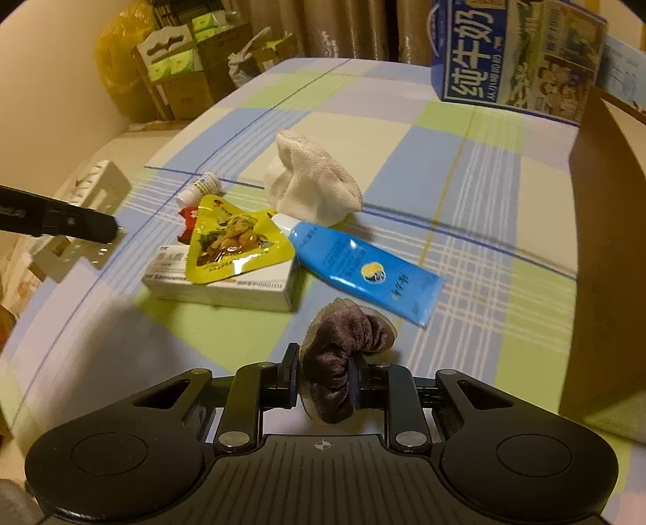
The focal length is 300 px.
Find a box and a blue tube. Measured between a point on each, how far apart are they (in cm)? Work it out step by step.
Box: at (265, 288), depth ≈ 20.0 cm
Blue tube: at (348, 263), depth ≈ 22.4 cm
Difference in the image plane ≈ 6.0 cm
Depth difference = 22.4 − 20.0 = 2.4 cm
Straight-line distance = √(difference in the image plane² + depth difference²) = √(6.0² + 2.4²) = 6.5 cm
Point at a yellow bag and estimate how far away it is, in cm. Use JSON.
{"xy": [232, 241], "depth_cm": 21.7}
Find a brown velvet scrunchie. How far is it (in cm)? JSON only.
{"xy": [344, 328], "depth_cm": 12.3}
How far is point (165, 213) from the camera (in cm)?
30.8
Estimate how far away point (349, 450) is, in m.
0.055
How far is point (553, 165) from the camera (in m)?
0.278
